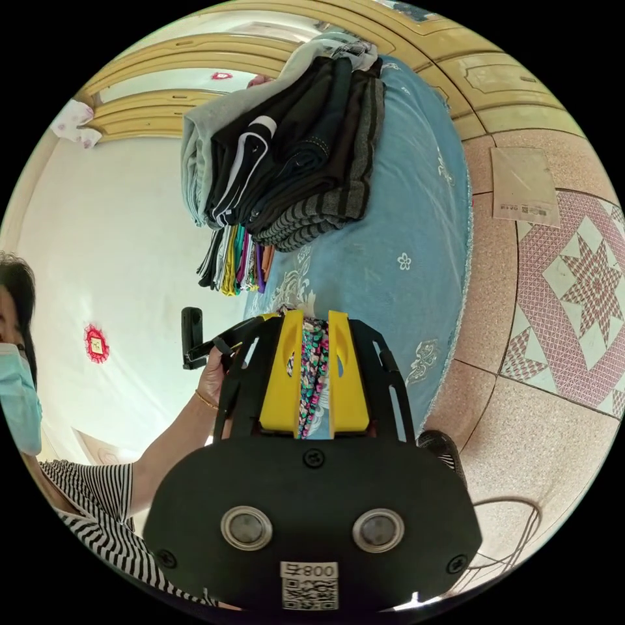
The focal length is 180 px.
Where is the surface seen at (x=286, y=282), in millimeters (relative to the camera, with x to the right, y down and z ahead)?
(-76, -103, 493)

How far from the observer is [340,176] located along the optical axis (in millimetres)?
180

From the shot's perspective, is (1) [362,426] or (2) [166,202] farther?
(2) [166,202]

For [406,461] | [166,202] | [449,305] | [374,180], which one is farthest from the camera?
[166,202]

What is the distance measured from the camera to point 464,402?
51.0 centimetres

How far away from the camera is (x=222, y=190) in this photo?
24.6cm

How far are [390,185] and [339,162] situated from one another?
91 mm

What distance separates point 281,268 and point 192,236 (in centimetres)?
88.0

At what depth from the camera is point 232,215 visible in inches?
15.59

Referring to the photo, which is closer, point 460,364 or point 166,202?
point 460,364

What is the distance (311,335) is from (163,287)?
48.74 inches

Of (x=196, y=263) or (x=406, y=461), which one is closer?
(x=406, y=461)

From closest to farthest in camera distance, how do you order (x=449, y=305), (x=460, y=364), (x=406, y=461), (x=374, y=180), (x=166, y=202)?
(x=406, y=461) < (x=374, y=180) < (x=449, y=305) < (x=460, y=364) < (x=166, y=202)

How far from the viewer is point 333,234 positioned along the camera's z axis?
10.38 inches

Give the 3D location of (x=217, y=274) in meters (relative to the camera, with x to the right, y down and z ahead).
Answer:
(-0.372, -0.177, 0.635)

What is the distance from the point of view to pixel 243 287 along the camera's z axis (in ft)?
2.371

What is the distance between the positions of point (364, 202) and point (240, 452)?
26.3 centimetres

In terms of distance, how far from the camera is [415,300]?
263mm

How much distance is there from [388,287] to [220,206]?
36.0 cm

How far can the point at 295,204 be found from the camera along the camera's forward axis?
25.4cm

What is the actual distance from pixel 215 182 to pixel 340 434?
14.38 inches

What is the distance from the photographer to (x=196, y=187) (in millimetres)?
263

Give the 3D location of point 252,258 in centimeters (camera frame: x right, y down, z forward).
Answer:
(-24.4, -24.7, 68.5)
